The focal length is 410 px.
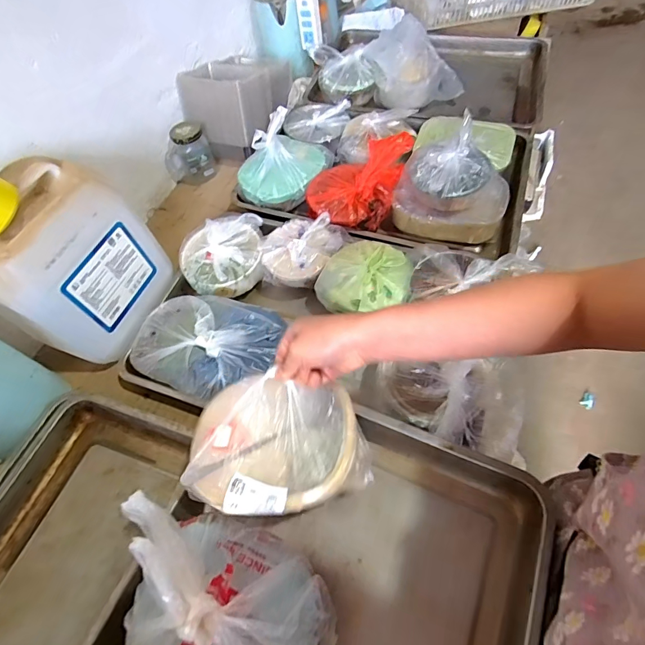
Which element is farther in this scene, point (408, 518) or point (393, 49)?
point (393, 49)

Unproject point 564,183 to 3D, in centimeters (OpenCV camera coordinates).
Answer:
(109.8, -63.4, 176.8)

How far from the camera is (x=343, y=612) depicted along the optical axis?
45.4 centimetres

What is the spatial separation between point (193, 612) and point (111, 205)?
53.1 centimetres

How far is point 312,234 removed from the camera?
0.73 m

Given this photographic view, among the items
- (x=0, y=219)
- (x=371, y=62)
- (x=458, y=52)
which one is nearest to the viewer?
(x=0, y=219)

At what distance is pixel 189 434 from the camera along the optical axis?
594mm

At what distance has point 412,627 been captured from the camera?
444 mm

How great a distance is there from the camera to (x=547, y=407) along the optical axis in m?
1.35

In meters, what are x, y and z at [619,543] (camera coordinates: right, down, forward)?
(0.164, 0.119, 0.233)

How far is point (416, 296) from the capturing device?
0.65m

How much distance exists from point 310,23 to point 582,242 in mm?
1426

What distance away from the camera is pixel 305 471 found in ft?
1.37

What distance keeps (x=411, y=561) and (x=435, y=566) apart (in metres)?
0.03

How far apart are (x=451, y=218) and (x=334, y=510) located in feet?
1.73

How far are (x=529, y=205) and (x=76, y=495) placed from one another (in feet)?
6.11

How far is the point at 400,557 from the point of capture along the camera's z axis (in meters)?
0.47

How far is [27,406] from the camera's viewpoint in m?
0.65

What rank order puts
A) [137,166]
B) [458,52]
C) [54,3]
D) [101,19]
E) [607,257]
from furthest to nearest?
[607,257] > [458,52] > [137,166] > [101,19] > [54,3]

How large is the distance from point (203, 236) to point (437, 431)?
527mm

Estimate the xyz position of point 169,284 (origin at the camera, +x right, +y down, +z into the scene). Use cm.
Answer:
(-29.0, -7.7, 78.0)

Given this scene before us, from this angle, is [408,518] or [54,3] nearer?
[408,518]

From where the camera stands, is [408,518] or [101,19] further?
[101,19]
